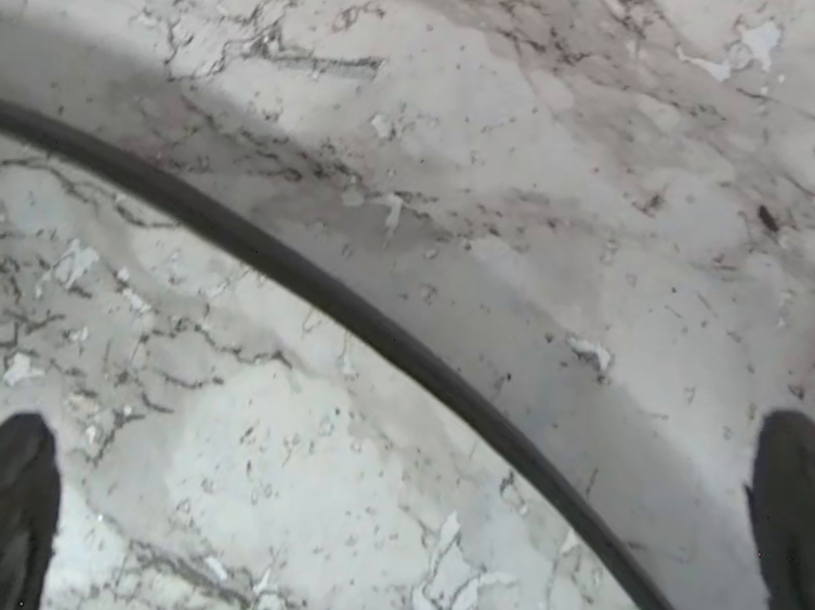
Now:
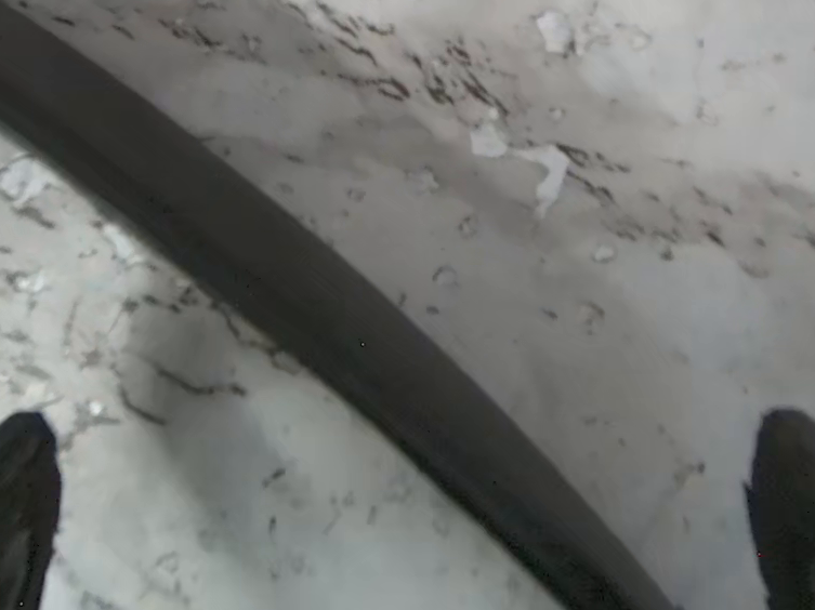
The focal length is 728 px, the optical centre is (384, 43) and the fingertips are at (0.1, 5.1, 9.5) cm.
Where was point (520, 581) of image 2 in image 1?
[413, 471]
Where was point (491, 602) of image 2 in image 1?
[394, 491]
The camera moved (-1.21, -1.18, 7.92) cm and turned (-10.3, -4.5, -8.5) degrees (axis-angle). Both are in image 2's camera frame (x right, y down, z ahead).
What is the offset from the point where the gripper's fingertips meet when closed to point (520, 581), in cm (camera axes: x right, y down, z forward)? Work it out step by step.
In image 1: (413, 471)
Lens distortion: small
Corrected for the turn = (413, 471) rotated by (10.3, 4.5, 8.5) degrees = (416, 315)
Parallax in y = 315 − 581 = -266 px
Pixels from centre = 315 − 43 = 272 px
Depth = (focal length × move down − pixels from centre × move ahead) ÷ parallax = (728 × (-1.18) − 272 × 7.92) ÷ (-266) = (-859.04 − 2154.24) ÷ (-266) = -3013.28 ÷ (-266) = 11.3 cm
Right of the camera ≈ 2.1 cm
Down from the camera ≈ 7.8 cm
From the fingertips = (right, down, depth) − fingertips = (2.1, 7.8, 11.3) − (0.1, 5.1, 9.5) = (2.0, 2.7, 1.8) cm
Between the fingers? no
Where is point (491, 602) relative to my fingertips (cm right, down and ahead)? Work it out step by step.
In image 1: (394, 491)
Lens distortion: small
Corrected for the turn = (394, 491) rotated by (10.3, 4.5, 8.5) degrees = (396, 329)
Parallax in y = 329 − 602 = -273 px
Pixels from centre = 329 − 43 = 286 px
Depth = (focal length × move down − pixels from centre × move ahead) ÷ parallax = (728 × (-1.18) − 286 × 7.92) ÷ (-273) = (-859.04 − 2265.12) ÷ (-273) = -3124.16 ÷ (-273) = 11.4 cm
Right of the camera ≈ 1.7 cm
Down from the camera ≈ 8.2 cm
From the fingertips = (right, down, depth) − fingertips = (1.7, 8.2, 11.4) − (0.1, 5.1, 9.5) = (1.6, 3.1, 1.9) cm
Between the fingers? no
